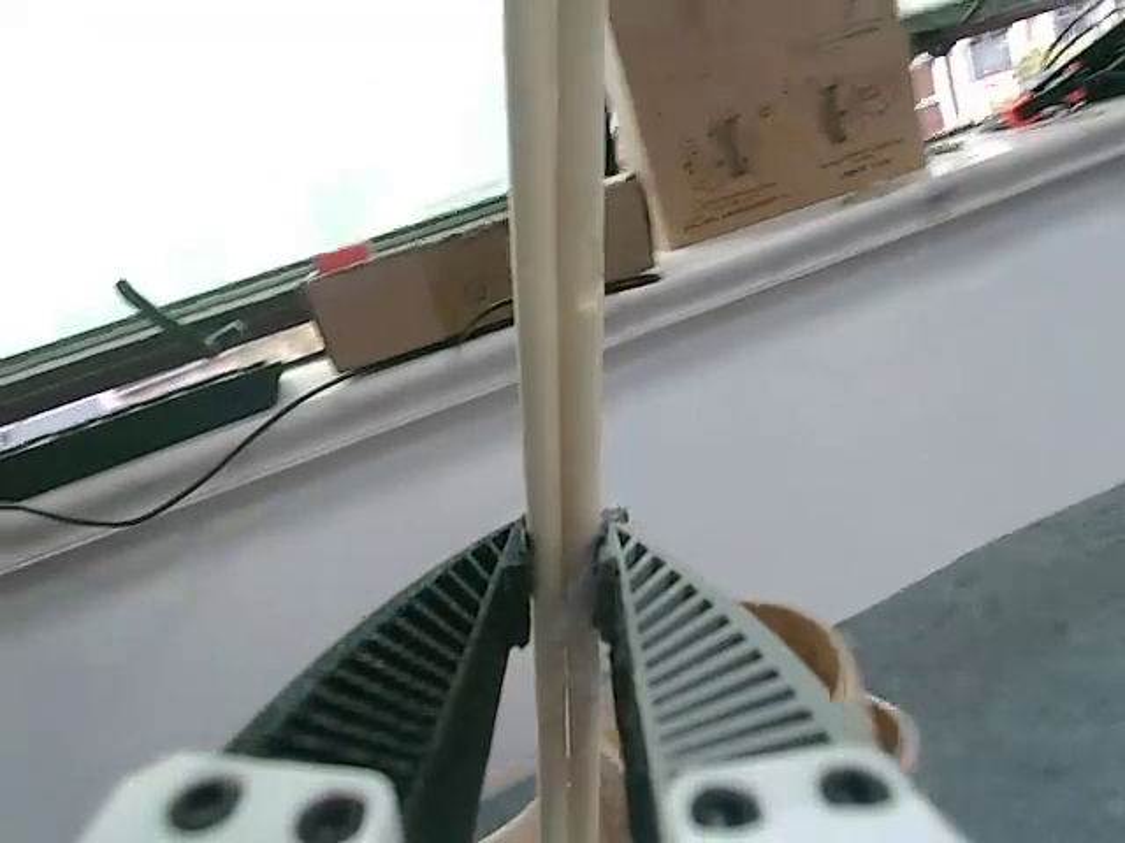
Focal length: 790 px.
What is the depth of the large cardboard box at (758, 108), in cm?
50.5
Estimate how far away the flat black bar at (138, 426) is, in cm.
37.1
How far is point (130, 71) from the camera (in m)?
0.617
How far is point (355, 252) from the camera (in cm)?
42.5
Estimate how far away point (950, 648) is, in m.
0.497
